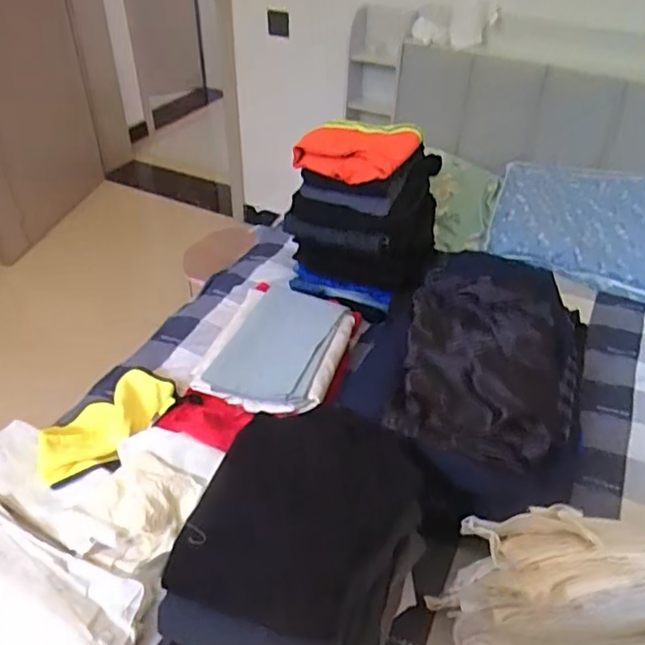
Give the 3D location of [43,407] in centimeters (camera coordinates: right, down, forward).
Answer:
(-95.7, 29.3, 203.0)

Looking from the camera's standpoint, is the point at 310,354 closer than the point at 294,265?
Yes

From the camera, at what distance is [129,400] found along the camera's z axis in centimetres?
114.5

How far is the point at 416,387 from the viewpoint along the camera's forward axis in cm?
93.0

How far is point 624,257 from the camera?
5.010 feet

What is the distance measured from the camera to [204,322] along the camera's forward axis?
1.391 meters

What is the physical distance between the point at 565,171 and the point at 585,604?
1.392 metres

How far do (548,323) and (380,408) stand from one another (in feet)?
1.230

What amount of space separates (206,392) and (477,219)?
102.0 centimetres

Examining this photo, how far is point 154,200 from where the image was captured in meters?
2.735

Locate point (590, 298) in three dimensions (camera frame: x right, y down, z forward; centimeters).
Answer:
(66.0, -5.8, 146.1)

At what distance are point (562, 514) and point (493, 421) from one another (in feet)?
0.505

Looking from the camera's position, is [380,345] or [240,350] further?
[240,350]

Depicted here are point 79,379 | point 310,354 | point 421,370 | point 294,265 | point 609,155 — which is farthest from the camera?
point 79,379

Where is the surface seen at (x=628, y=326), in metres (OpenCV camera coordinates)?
(0.726, 0.009, 1.403)

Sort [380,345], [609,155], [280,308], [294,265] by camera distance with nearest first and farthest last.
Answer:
1. [380,345]
2. [280,308]
3. [294,265]
4. [609,155]

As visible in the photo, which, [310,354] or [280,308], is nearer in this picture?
[310,354]

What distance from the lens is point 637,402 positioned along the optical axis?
1.202 meters

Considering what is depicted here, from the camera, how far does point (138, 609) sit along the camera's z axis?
876mm

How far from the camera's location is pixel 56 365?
2.137m

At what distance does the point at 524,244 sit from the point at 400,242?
1.488 ft

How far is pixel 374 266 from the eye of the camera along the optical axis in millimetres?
1394

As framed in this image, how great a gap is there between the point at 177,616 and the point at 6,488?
44.3cm
